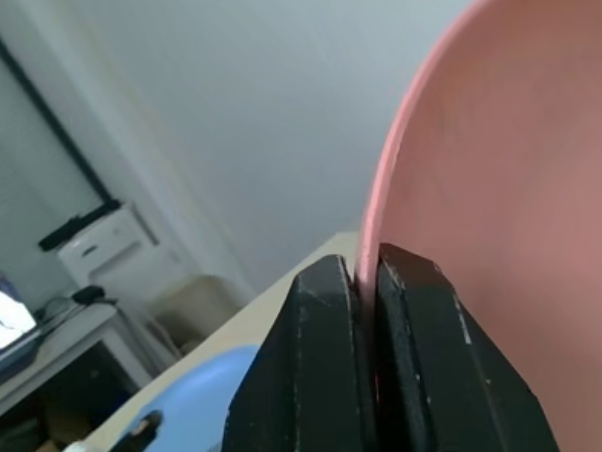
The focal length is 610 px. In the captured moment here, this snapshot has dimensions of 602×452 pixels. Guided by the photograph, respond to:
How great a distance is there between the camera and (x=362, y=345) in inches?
2.78

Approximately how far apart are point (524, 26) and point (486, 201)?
0.113 ft

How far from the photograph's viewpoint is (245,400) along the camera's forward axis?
6.6cm

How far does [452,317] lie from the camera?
7.3 centimetres

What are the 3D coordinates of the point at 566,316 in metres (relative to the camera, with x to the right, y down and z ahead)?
(0.055, 0.019, 0.126)

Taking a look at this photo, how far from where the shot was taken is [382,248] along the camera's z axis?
8.8 centimetres

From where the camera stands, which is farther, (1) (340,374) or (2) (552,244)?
(2) (552,244)

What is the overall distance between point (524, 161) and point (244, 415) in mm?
86

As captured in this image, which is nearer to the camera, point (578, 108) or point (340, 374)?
point (340, 374)

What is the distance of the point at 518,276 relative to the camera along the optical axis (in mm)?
123

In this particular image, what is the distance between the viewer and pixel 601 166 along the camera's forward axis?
5.31 inches

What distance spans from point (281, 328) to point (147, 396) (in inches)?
29.46

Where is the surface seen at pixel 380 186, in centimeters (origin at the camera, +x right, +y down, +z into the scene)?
(1.2, -0.6, 9.0)

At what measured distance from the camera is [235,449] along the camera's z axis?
0.203ft

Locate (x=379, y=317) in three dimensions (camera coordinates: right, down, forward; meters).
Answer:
(0.010, 0.012, 0.082)

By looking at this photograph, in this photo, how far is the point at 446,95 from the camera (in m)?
0.107

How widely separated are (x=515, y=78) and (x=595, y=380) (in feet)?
0.210

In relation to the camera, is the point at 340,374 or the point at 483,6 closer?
the point at 340,374

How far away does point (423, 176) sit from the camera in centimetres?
10.6

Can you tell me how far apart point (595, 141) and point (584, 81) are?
0.53 inches

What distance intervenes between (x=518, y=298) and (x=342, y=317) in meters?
0.062
